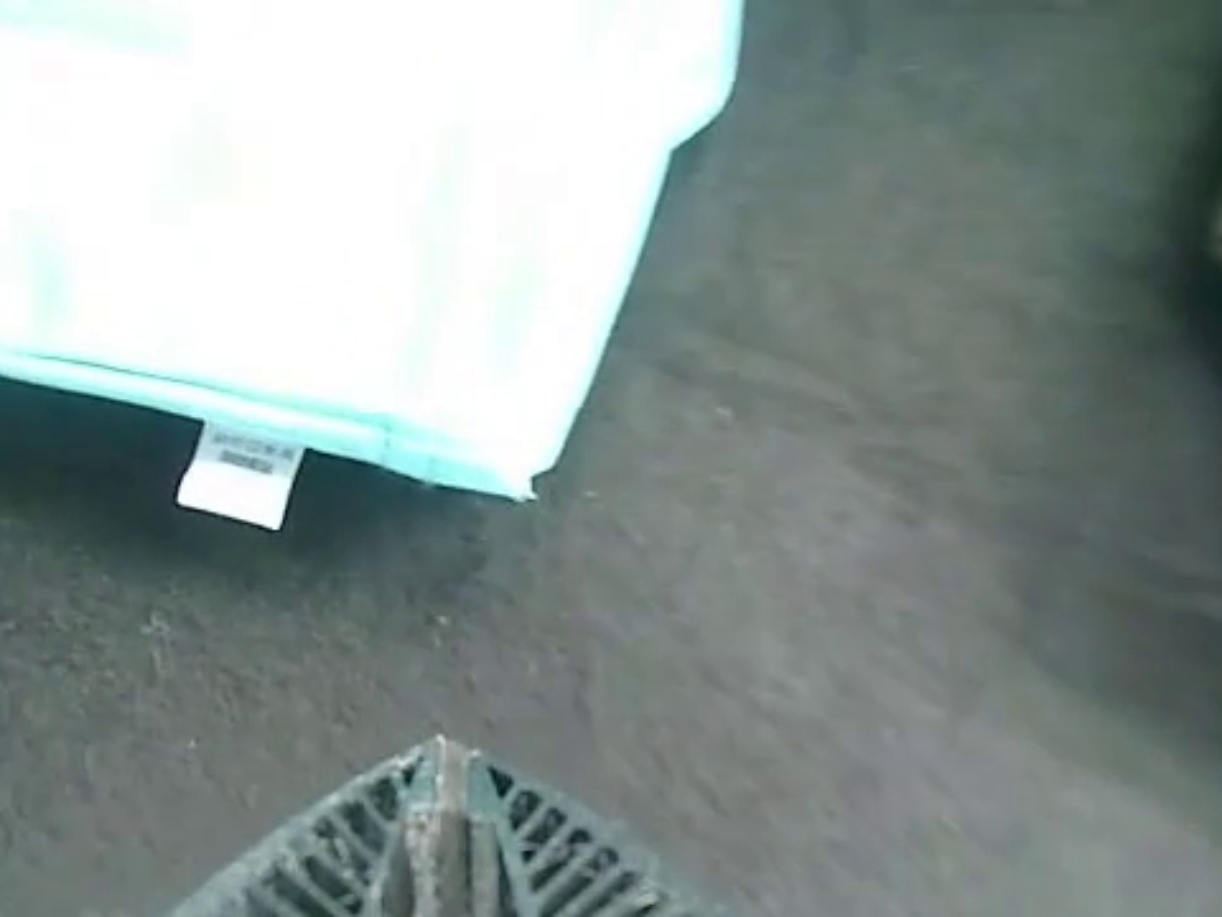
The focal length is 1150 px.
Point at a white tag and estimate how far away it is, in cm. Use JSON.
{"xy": [248, 477], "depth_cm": 17.5}
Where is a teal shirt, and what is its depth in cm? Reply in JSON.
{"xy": [212, 182], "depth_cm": 16.6}
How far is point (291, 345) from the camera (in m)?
0.16
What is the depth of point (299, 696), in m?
0.17
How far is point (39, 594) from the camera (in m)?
0.17
